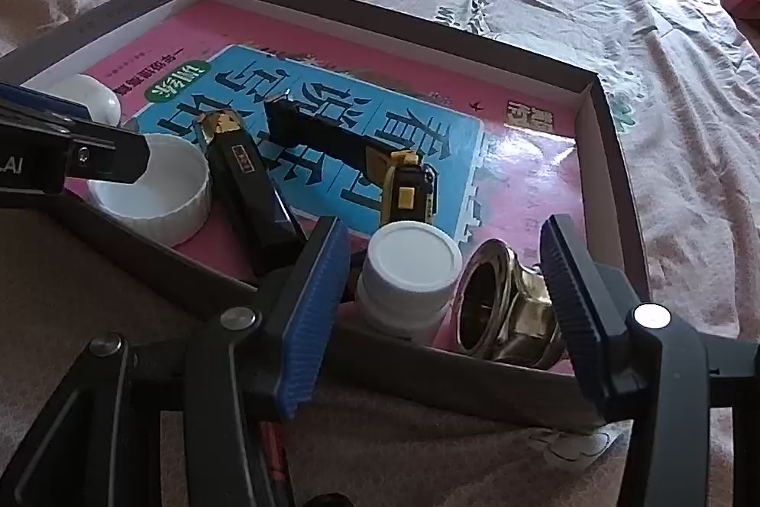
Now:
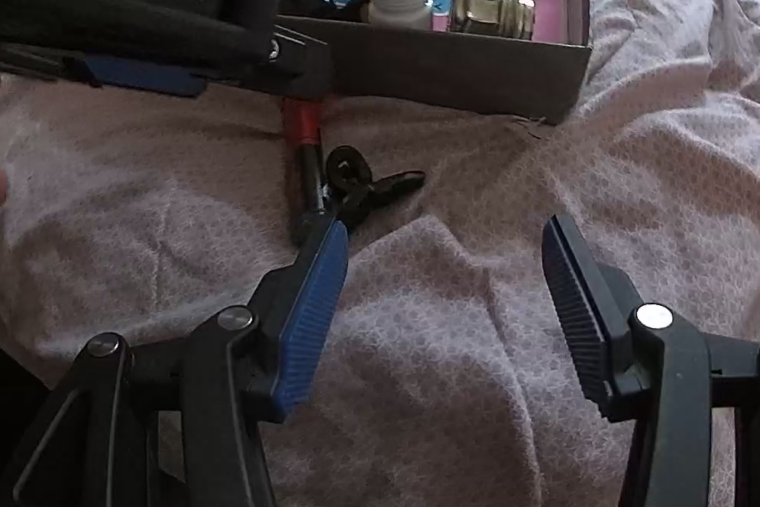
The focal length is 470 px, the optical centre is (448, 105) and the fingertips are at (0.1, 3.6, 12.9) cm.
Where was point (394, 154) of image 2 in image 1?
[385, 485]
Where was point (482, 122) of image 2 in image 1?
[497, 442]
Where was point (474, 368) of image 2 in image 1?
out of view
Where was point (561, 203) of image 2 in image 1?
out of view
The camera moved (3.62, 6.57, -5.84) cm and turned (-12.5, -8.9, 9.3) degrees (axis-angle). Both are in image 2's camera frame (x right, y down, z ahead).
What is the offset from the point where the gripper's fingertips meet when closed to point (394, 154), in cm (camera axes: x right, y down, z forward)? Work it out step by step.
In image 1: (385, 485)
Lens distortion: too large to triangulate
Depth by eye ≈ 18.2 cm
Right of the camera = (x - centre x) * depth / focal length = (394 - 448) * 18.2 / 470 = -2.1 cm
Down from the camera = (y - centre y) * depth / focal length = (154 - 105) * 18.2 / 470 = 1.9 cm
Offset = (right, down, depth) - fingertips = (-2.1, 1.9, 18.2) - (0.1, 3.6, 12.9) = (-2.2, -1.7, 5.3) cm
Would the fingertips close on that exact spot? no
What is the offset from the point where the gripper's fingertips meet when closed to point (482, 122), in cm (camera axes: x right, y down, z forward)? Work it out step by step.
In image 1: (497, 442)
Lens distortion: too large to triangulate
Depth by eye ≈ 19.2 cm
Right of the camera = (x - centre x) * depth / focal length = (482 - 448) * 19.2 / 470 = 1.4 cm
Down from the camera = (y - centre y) * depth / focal length = (122 - 105) * 19.2 / 470 = 0.7 cm
Offset = (right, down, depth) - fingertips = (1.4, 0.7, 19.2) - (0.1, 3.6, 12.9) = (1.3, -2.9, 6.3) cm
Would the fingertips close on that exact spot? no
